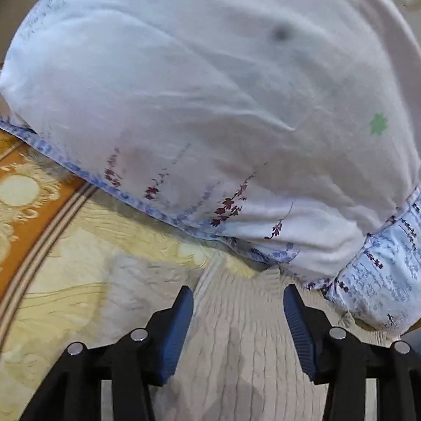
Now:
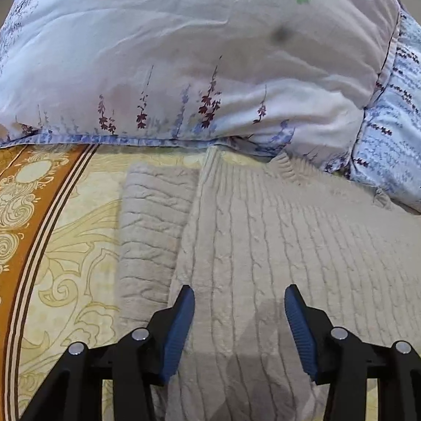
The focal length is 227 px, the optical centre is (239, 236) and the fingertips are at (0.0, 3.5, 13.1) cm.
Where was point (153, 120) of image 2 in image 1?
[164, 199]
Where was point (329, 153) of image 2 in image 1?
[319, 276]
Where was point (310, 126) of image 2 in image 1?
[314, 253]
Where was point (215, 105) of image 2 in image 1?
[235, 211]
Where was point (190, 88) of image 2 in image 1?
[218, 186]
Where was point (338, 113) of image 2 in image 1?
[344, 244]
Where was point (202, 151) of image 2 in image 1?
[200, 242]
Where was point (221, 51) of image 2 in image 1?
[269, 158]
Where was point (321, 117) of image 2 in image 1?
[328, 247]
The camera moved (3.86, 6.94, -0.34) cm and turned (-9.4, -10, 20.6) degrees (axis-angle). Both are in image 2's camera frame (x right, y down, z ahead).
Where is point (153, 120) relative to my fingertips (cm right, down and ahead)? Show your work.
In image 1: (164, 199)
Lens distortion: too large to triangulate
Depth ~ 18.5 cm
Right of the camera ~ -8.2 cm
Down from the camera ~ -11.0 cm
From the fingertips = (right, down, depth) - fingertips = (-8.2, -11.0, 18.5) - (0.0, 3.5, 13.1) = (-8.2, -14.5, 5.4) cm
Between the fingers? no
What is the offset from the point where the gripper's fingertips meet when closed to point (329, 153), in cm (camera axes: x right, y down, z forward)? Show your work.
In image 1: (319, 276)
Lens distortion: too large to triangulate
Depth ~ 26.7 cm
Right of the camera ~ 11.8 cm
Down from the camera ~ -10.9 cm
From the fingertips = (right, down, depth) - fingertips = (11.8, -10.9, 26.7) - (0.0, 3.5, 13.1) = (11.8, -14.4, 13.6) cm
Between the fingers? no
